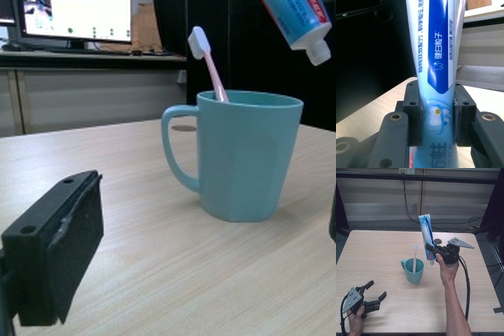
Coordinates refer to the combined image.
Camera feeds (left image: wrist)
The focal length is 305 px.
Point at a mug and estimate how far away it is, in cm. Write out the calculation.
Position in the image: (243, 156)
Endpoints: (163, 137), (288, 165)
Size in pixels = √((288 - 163)² + (165 - 137)²) = 128 px
Physical size ≈ 10.7 cm
Depth = focal length × physical size / size in pixels = 305 × 10.7 / 128 = 25.5 cm
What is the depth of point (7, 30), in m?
1.563
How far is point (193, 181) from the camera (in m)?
0.273
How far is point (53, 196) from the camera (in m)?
0.079
